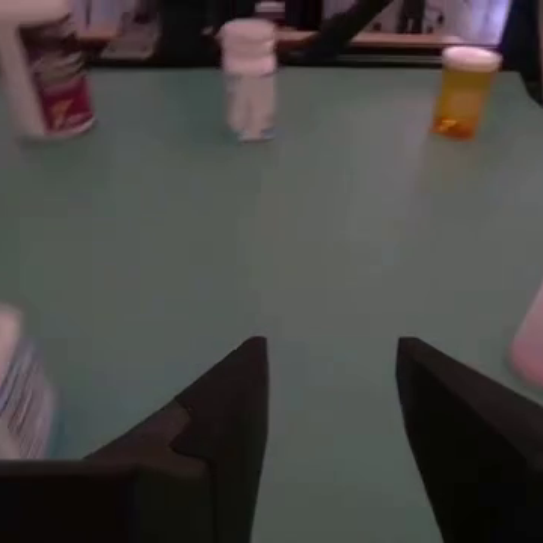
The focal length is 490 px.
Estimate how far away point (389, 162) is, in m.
0.389
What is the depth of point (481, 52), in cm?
40.0
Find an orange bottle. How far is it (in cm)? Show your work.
Pixel: (466, 91)
Edge pixels: (457, 137), (473, 47)
Size in pixels = √((473 − 457)² + (137 − 47)²) = 91 px
Real size ≈ 7.3 cm
Depth = focal length × real size ÷ size in pixels = 490 × 7.3 ÷ 91 = 39.3 cm
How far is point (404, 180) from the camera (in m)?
0.368
